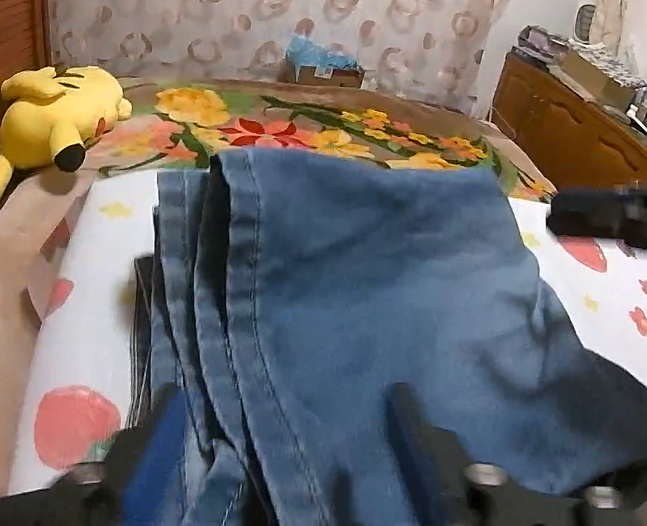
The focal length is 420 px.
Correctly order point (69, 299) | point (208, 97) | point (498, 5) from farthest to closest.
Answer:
1. point (498, 5)
2. point (208, 97)
3. point (69, 299)

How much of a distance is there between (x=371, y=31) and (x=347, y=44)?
13.8cm

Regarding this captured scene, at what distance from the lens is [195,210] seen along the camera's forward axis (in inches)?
7.91

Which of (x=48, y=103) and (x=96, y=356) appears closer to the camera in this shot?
(x=96, y=356)

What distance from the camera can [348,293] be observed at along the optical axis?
0.677ft

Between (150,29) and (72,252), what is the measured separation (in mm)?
1780

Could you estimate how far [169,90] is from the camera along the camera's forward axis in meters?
1.07

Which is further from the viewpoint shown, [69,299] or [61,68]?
[61,68]

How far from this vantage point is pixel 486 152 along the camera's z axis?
125.1cm

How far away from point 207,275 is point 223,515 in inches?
4.20

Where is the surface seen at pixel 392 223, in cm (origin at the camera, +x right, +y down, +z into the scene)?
(3.8, -2.2, 23.0)

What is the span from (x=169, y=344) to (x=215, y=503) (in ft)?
0.28

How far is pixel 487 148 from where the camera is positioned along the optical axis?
128.3 centimetres

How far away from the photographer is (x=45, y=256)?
383 millimetres

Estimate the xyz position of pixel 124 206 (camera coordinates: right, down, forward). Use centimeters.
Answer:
(-14.8, -4.4, 28.9)

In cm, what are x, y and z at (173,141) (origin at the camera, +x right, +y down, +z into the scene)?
(-33.1, -27.6, 87.7)

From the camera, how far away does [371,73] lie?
6.253ft

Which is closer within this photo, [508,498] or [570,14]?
[508,498]

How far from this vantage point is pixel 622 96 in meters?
1.39

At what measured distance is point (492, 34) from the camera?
1.84 m

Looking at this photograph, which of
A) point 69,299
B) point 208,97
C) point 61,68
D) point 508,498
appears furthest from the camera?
point 208,97

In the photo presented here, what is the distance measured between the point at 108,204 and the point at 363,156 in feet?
2.67

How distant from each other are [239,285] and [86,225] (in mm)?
160
